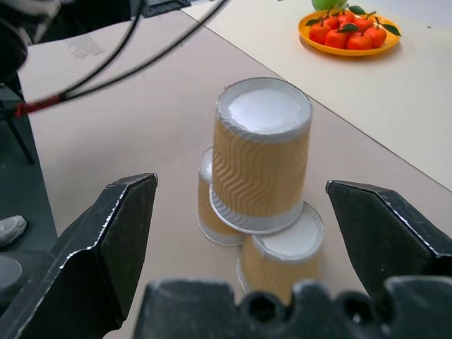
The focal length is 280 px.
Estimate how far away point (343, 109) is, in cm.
41.2
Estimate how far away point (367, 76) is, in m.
0.47
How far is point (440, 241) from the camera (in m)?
0.06
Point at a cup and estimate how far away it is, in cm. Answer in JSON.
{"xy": [264, 113], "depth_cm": 15.9}
